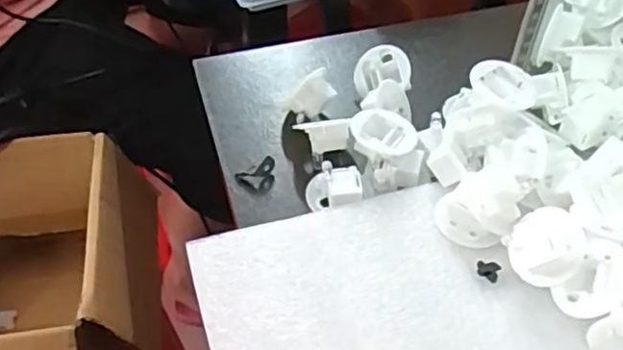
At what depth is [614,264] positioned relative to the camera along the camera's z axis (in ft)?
0.83

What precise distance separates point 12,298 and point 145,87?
25.4 cm

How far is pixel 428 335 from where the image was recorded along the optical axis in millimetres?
259

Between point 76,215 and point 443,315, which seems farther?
point 76,215

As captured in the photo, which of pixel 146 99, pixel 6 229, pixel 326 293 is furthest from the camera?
pixel 146 99

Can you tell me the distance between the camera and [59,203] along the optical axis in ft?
2.02

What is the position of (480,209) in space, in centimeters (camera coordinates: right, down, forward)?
(7.3, 1.5, 27.8)

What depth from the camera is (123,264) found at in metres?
0.54

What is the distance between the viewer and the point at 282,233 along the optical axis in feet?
0.96

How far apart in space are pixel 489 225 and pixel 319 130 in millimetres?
94

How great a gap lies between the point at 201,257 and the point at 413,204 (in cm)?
10.1

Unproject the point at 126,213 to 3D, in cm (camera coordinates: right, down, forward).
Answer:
(-16.3, 3.4, 56.6)

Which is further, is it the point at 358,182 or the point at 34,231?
the point at 34,231

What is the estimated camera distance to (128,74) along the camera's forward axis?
0.70 metres

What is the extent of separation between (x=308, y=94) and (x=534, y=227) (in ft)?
0.44

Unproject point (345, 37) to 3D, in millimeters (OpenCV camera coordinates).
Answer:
(22, -87, 411)

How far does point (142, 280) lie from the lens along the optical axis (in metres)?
0.54

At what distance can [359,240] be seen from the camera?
0.949ft

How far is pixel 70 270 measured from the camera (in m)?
0.65

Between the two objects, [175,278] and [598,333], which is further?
[175,278]

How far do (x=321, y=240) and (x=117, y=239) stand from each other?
305mm

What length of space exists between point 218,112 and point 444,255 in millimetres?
153

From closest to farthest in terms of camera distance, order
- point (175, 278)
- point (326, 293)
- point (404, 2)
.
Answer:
point (326, 293), point (404, 2), point (175, 278)
